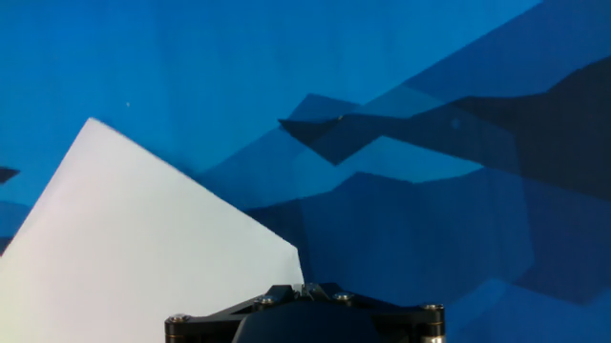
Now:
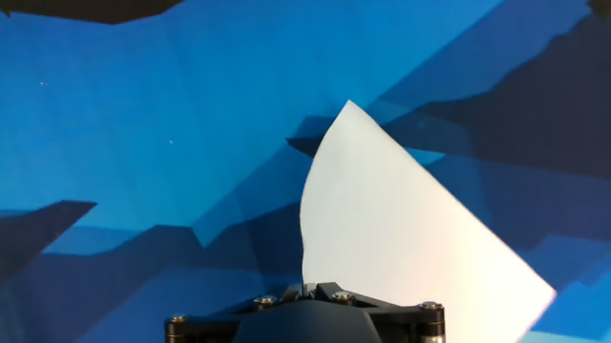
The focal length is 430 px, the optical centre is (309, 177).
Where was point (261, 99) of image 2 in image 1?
[255, 66]
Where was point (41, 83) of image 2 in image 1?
out of view
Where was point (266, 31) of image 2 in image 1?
out of view
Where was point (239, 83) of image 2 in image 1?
[231, 42]
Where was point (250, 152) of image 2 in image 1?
[233, 130]
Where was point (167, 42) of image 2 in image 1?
out of view
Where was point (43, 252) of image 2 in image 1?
out of view
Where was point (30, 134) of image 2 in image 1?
out of view
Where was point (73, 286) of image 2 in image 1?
out of view
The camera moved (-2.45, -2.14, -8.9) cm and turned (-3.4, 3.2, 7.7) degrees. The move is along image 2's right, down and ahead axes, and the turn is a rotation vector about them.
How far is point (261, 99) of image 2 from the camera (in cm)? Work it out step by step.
Match in image 1: (255, 66)
Lens distortion: small
With the camera's turn undone = (255, 66) rotated by (3.4, -3.2, -7.7) degrees = (213, 47)
Shift in y = 47 - 99 = -52 px
Pixels from centre = 47 - 177 = -130 px
Depth = (focal length · move down - pixels from centre · move ahead) / shift = (430 · (-2.14) - (-130) · (-8.9)) / (-52) = (-920.2 - 1157) / (-52) = -2077.2 / (-52) = 39.9 cm
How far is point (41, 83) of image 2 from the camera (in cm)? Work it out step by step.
Match in image 1: out of view, so can't triangulate
Estimated depth ≈ 38.2 cm
